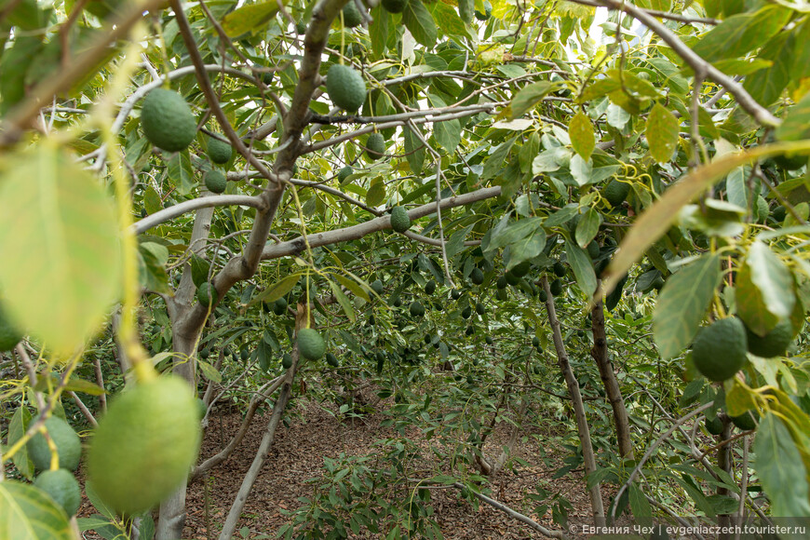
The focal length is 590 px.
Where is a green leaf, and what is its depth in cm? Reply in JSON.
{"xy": [684, 304], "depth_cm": 74.8}
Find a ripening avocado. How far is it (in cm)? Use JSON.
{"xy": [168, 120], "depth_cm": 88.7}
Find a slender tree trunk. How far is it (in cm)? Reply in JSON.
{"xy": [576, 408], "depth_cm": 247.1}
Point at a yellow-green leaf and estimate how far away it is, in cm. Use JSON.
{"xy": [662, 133], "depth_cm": 101.1}
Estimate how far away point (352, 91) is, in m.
1.144
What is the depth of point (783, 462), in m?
0.756
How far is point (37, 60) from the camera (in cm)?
82.9
